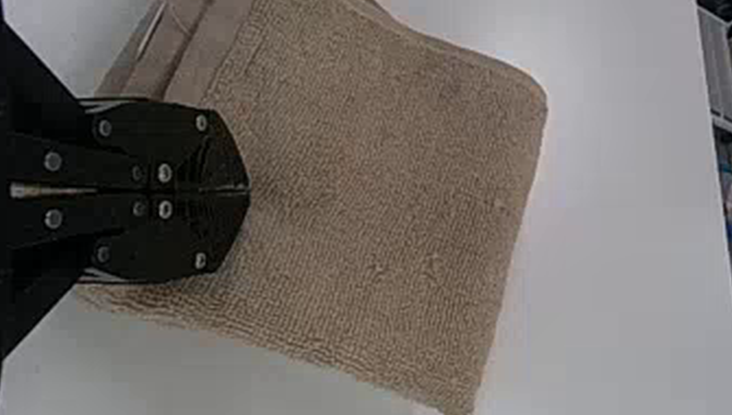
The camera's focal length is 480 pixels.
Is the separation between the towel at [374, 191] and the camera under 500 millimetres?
yes
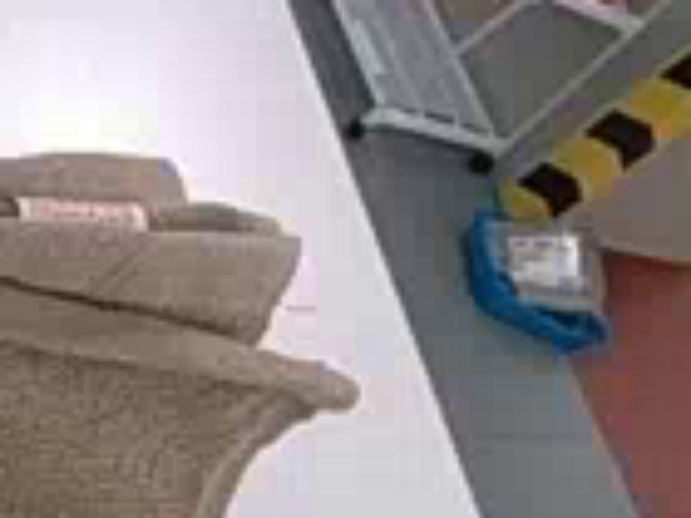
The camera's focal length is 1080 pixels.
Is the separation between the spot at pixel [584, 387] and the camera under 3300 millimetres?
yes
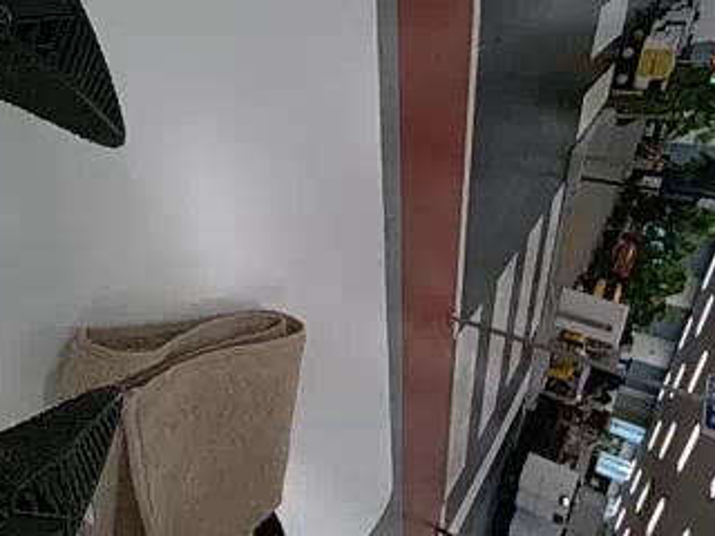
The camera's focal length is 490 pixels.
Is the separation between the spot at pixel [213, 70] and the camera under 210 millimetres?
no
